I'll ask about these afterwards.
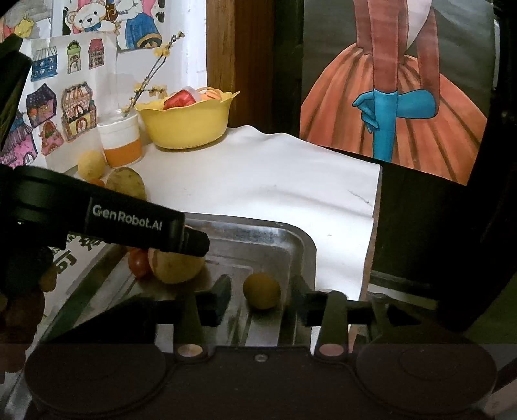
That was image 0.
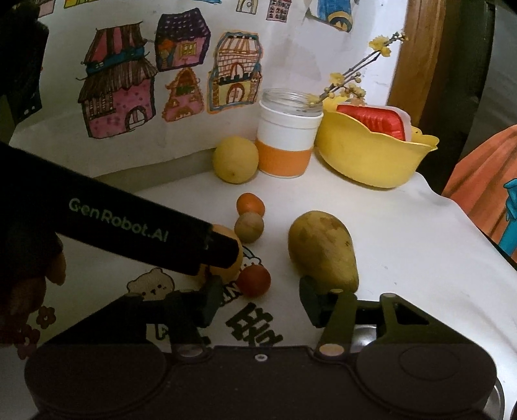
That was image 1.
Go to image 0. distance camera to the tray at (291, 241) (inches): 9
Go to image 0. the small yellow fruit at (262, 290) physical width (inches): 1
